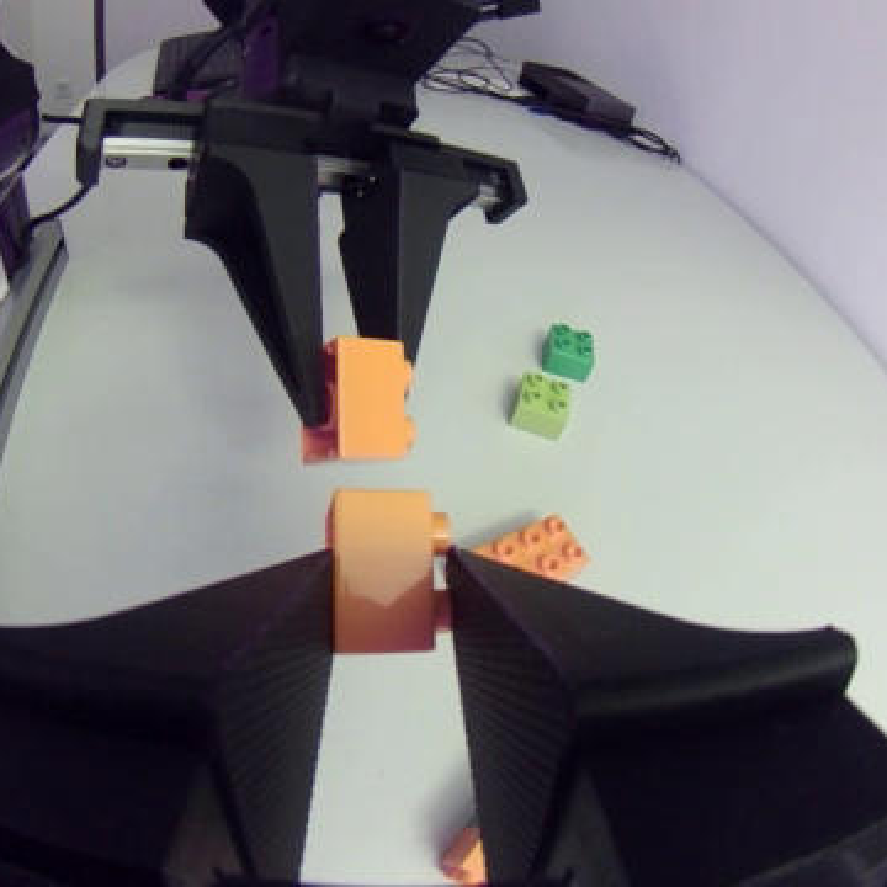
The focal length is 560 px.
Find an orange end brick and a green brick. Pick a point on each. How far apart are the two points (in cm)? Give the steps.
Orange end brick: at (365, 432), depth ≈ 14.1 cm
Green brick: at (540, 407), depth ≈ 32.1 cm
Offset across the image ≈ 9.0 cm
Depth offset = 32.1 − 14.1 = 18.0 cm
Total distance = √(offset across the image² + depth offset²) = √(9.0² + 18.0²) = 20.1 cm
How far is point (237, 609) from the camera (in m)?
0.07
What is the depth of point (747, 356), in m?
0.44
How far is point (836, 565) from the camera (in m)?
0.30
